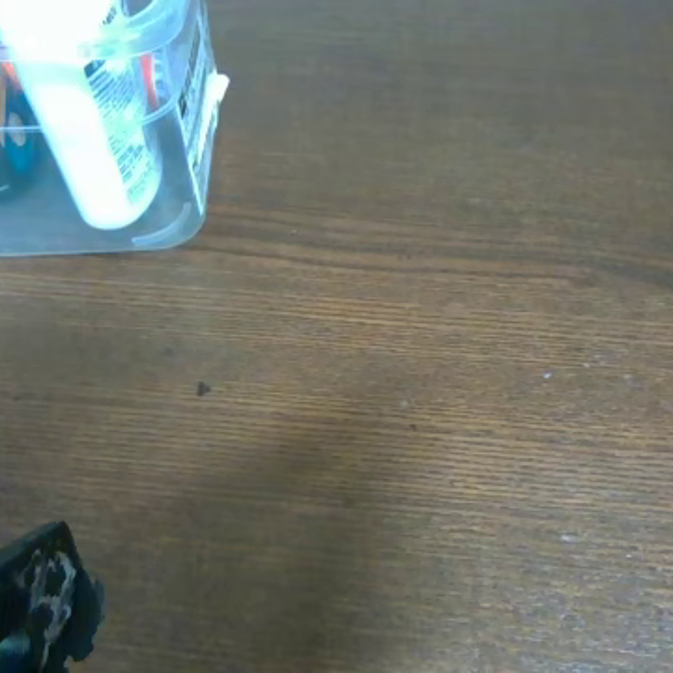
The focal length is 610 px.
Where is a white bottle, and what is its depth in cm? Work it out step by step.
Location: (86, 94)
Endpoints: (39, 121), (143, 77)
Apparent size = sqrt((143 - 39)^2 + (121 - 77)^2) = 113 px
Physical size ≈ 3.7 cm
Distance from the camera = focal length * physical size / apparent size = 610 * 3.7 / 113 = 20.0 cm
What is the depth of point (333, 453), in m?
0.21
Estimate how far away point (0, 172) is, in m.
0.21
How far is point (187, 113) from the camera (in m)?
0.22
